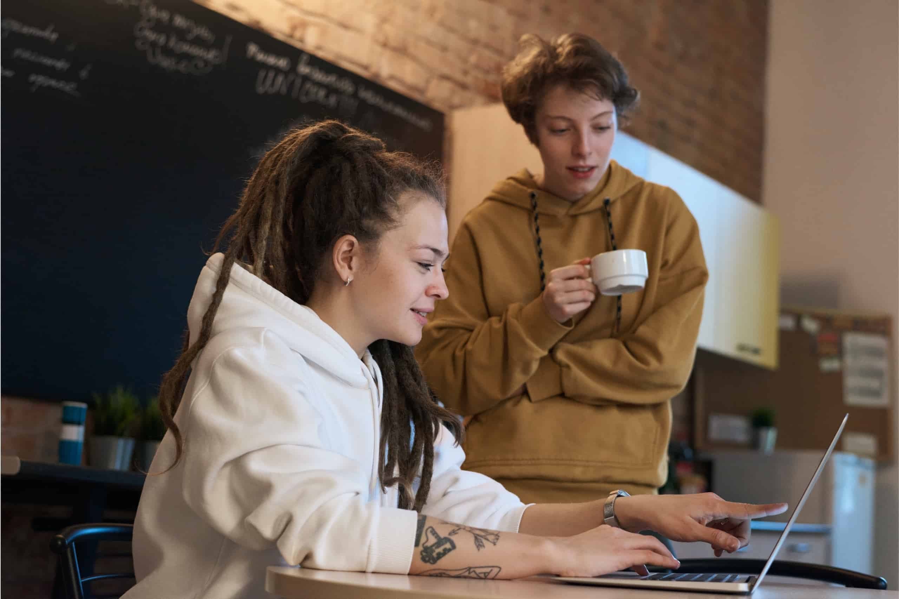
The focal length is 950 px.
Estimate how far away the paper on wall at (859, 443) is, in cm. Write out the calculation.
Edges: (841, 440), (878, 447)
Real size ≈ 19.4 cm
Size in the image = √((878 - 841)² + (447 - 440)²) = 38 px
Depth = focal length × real size / size in the image = 950 × 19.4 / 38 = 485.0 cm
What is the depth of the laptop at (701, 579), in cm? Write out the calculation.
Edges: (556, 579), (848, 414)
Real size ≈ 34.5 cm
Size in the image = √((848 - 556)² + (579 - 414)²) = 335 px
Depth = focal length × real size / size in the image = 950 × 34.5 / 335 = 97.8 cm
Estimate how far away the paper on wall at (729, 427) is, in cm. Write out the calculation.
Edges: (707, 429), (751, 429)
Real size ≈ 24.1 cm
Size in the image = 751 - 707 = 44 px
Depth = focal length × real size / size in the image = 950 × 24.1 / 44 = 520.3 cm
